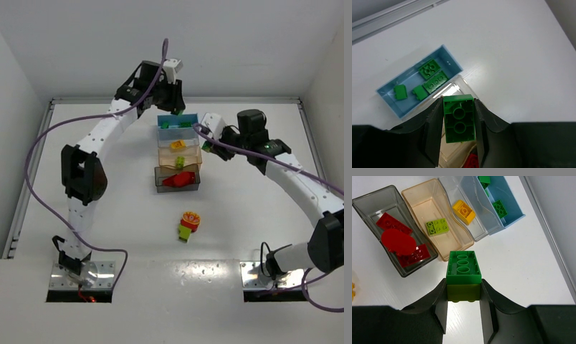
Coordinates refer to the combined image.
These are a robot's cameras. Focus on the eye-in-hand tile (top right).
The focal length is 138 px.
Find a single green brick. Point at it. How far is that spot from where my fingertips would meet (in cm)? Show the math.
Where the fingertips would meet: pixel (459, 101), depth ~ 14.9 cm
Single green brick: pixel (459, 121), depth ~ 13.9 cm
Forward = object depth - fingertip depth = 13.9 - 14.9 = -1.0 cm
Right of the fingertips ~ 0.1 cm
Down from the fingertips ~ 1.9 cm
Straight-line distance = sqrt(forward**2 + right**2 + down**2) = sqrt((-1.0)**2 + 0.1**2 + 1.9**2) = 2.1 cm
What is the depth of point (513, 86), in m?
0.43
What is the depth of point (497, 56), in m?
0.43
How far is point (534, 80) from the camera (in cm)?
45.8
